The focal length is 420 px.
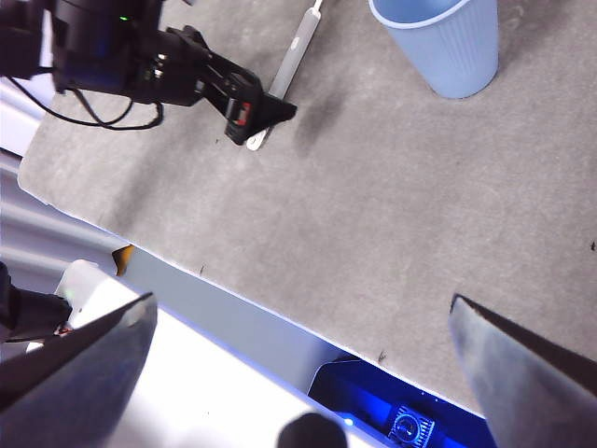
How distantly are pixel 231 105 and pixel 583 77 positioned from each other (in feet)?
0.88

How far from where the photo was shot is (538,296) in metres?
0.28

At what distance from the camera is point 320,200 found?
395mm

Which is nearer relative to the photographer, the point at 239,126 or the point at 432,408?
the point at 239,126

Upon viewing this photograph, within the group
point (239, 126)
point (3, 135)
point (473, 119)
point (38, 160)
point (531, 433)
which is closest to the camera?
point (531, 433)

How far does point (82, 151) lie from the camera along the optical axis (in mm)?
672

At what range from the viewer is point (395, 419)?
0.89 metres

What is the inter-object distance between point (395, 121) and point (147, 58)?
0.21 metres

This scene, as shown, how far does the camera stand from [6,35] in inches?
11.02

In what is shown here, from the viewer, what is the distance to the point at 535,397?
7.6 cm

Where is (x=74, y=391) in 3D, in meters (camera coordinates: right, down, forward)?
(-0.040, 0.029, 0.073)

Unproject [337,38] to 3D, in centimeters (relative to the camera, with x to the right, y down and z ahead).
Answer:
(3.3, -19.6, 44.9)

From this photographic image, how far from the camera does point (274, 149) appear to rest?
17.61 inches

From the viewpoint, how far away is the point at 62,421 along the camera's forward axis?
0.07 metres

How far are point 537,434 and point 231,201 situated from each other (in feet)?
1.33

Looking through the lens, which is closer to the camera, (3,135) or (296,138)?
(296,138)

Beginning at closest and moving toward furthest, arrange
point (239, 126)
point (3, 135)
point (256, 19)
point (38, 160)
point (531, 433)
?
point (531, 433) < point (239, 126) < point (256, 19) < point (38, 160) < point (3, 135)

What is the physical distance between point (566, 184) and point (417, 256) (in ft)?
0.37

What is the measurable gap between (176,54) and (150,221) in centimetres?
24.9

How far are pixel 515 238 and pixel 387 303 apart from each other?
10.4 centimetres

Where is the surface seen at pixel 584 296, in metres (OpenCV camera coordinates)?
(0.174, 0.046, 0.265)

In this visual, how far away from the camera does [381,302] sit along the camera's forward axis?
334mm

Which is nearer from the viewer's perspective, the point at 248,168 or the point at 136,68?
the point at 136,68
